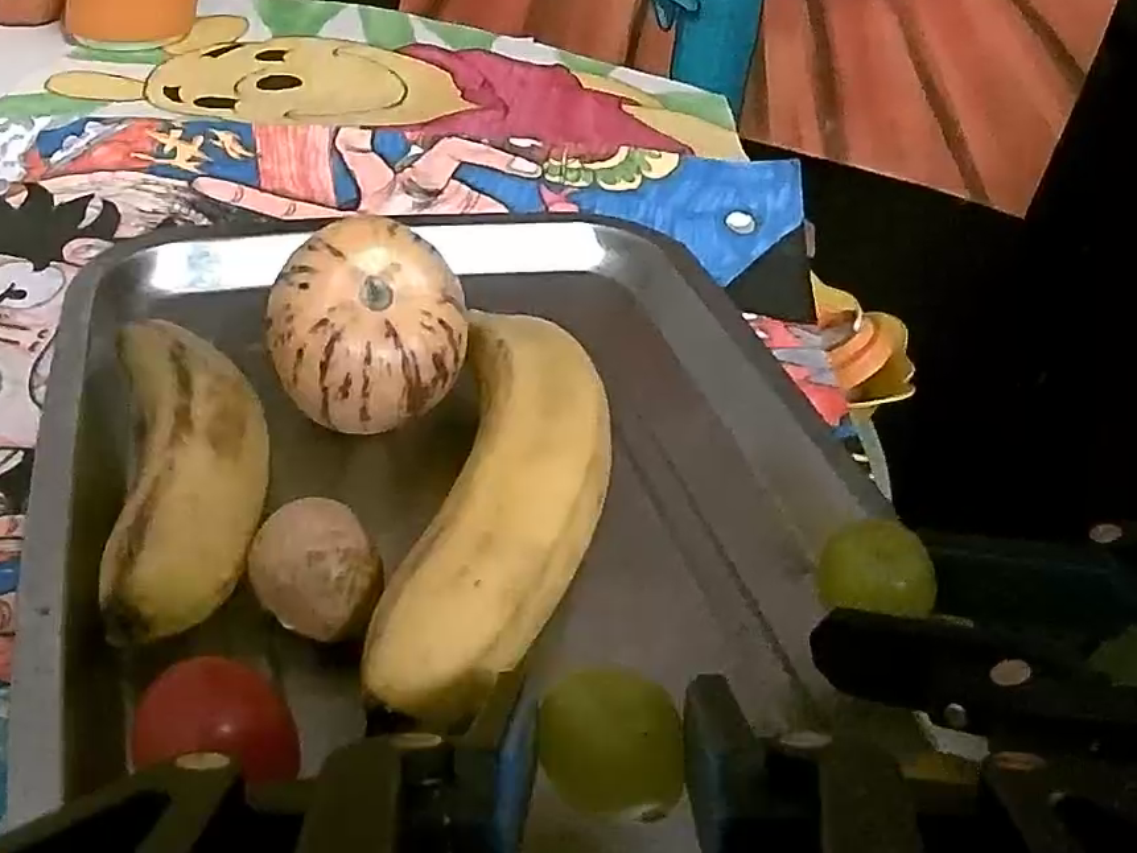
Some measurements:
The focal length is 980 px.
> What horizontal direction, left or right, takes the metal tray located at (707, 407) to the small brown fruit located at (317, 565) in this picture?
left
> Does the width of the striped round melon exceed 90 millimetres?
no
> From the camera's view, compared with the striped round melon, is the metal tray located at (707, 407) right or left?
right
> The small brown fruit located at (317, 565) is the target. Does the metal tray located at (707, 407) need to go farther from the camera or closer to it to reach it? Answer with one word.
closer
